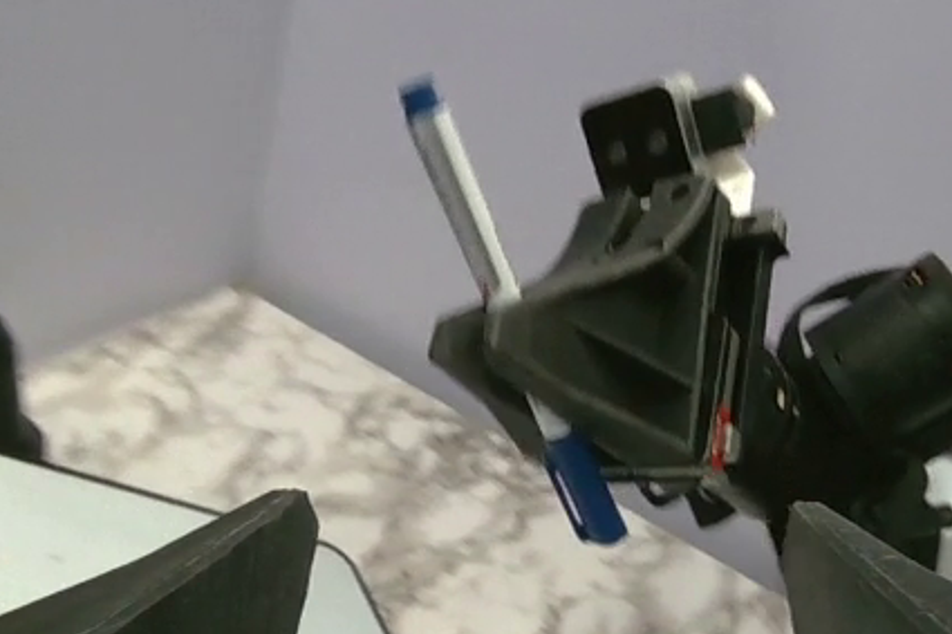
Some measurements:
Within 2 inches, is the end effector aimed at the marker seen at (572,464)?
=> No
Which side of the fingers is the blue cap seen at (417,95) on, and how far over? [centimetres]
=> 3.1 centimetres to the left
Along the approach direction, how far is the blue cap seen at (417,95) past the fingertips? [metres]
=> 0.112 metres
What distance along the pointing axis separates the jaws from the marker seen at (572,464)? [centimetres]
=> 7.2 centimetres
